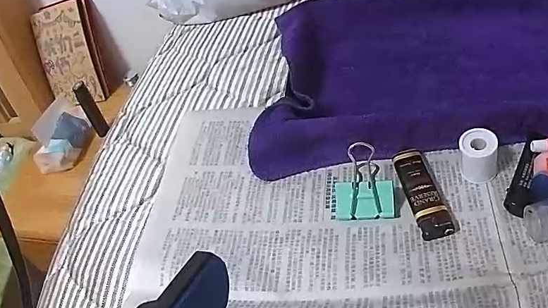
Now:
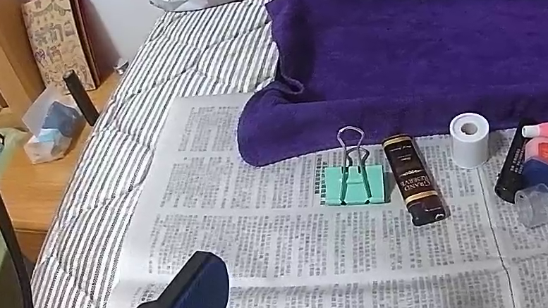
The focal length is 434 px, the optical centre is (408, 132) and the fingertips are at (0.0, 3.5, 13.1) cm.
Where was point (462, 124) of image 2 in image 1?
[471, 139]
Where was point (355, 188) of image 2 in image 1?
[365, 203]
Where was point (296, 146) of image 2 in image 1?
[307, 161]
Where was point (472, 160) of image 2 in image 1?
[481, 175]
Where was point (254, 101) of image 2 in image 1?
[264, 116]
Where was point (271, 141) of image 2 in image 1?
[282, 155]
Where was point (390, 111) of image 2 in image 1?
[400, 126]
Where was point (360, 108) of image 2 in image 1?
[370, 123]
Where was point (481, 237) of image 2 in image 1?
[490, 252]
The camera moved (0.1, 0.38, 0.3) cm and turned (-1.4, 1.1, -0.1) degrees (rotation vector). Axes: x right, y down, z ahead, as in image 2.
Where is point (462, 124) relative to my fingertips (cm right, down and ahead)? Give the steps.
In image 1: (471, 139)
Lens distortion: small
With the camera's turn undone = (471, 139) rotated by (1.4, -1.1, 0.1) degrees = (463, 128)
Shift in y = 128 - 124 = 4 px, too small to triangulate
Depth by eye ≈ 31.5 cm
Right of the camera = (x - centre x) * depth / focal length = (462 - 408) * 31.5 / 434 = 3.9 cm
Down from the camera = (y - centre y) * depth / focal length = (124 - 132) * 31.5 / 434 = -0.6 cm
Offset = (right, down, depth) - fingertips = (3.9, -0.6, 31.5) - (0.0, 3.5, 13.1) = (3.9, -4.1, 18.4) cm
Is that point where the fingertips would close? no
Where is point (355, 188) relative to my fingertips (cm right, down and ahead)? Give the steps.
In image 1: (365, 203)
Lens distortion: small
With the camera's turn undone = (365, 203) rotated by (1.4, -1.1, 0.1) degrees = (357, 192)
Shift in y = 192 - 188 = 4 px, too small to triangulate
Depth by eye ≈ 30.0 cm
Right of the camera = (x - centre x) * depth / focal length = (355 - 408) * 30.0 / 434 = -3.7 cm
Down from the camera = (y - centre y) * depth / focal length = (188 - 132) * 30.0 / 434 = 3.9 cm
Offset = (right, down, depth) - fingertips = (-3.7, 3.9, 30.0) - (0.0, 3.5, 13.1) = (-3.7, 0.4, 16.9) cm
Is that point where the fingertips would close? no
